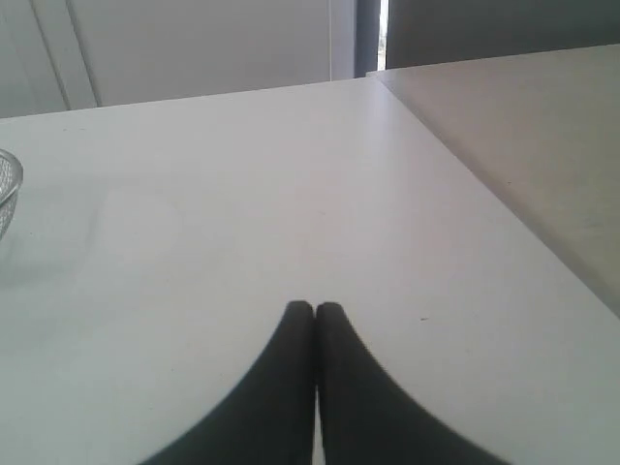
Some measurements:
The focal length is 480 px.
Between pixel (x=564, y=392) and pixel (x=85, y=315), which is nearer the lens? Pixel (x=564, y=392).
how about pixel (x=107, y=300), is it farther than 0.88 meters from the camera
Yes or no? No.
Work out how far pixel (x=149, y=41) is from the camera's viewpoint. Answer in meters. 1.028 meters.
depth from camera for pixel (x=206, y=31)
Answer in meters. 1.043 meters.
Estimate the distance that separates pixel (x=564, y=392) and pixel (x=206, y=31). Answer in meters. 0.981 meters.
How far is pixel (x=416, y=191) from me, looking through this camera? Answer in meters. 0.471 meters.
